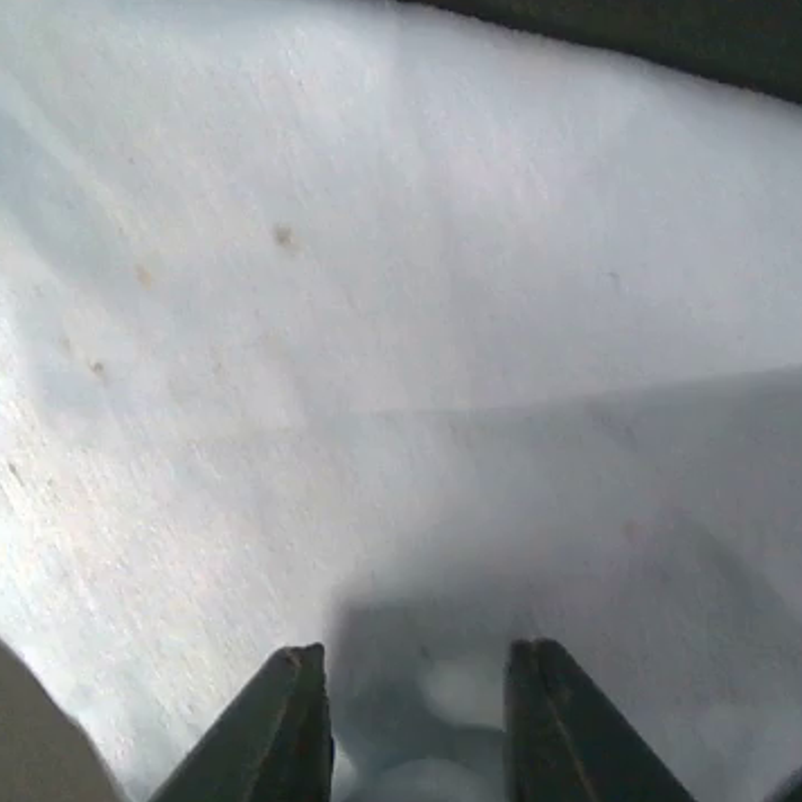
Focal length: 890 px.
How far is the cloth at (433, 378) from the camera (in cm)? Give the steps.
Actual span ≈ 8.7 cm
Endpoints: (335, 785), (518, 34)
Span in the image = √((518 - 335)² + (785 - 34)²) = 773 px
Distance = focal length · actual span / span in the image = 890 · 8.7 / 773 = 10.0 cm
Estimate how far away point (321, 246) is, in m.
0.099
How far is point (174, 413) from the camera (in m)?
0.105
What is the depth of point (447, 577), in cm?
9.9
